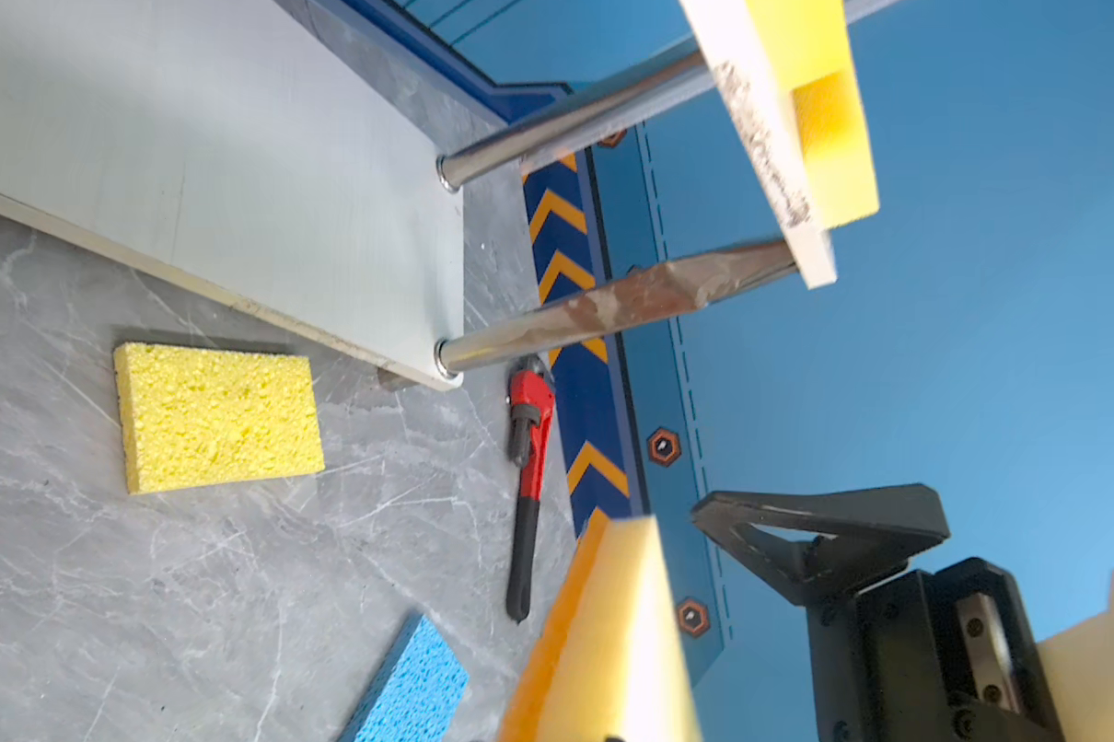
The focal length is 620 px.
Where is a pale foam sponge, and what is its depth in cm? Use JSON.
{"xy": [214, 412], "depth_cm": 37.1}
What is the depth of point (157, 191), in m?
0.31
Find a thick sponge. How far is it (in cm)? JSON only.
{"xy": [392, 738], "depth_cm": 44.2}
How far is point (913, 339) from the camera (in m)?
0.63
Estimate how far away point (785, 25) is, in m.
0.21
